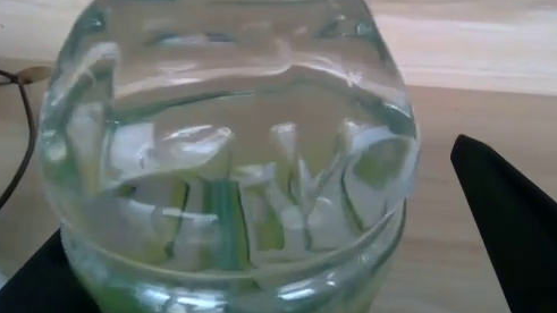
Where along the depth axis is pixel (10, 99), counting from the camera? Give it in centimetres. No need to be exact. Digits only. 40
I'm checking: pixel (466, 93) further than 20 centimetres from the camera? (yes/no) yes
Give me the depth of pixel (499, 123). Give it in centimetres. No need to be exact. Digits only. 35
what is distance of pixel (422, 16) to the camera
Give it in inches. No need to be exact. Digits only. 14
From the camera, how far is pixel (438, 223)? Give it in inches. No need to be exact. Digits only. 10
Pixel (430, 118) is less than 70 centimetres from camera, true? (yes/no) yes
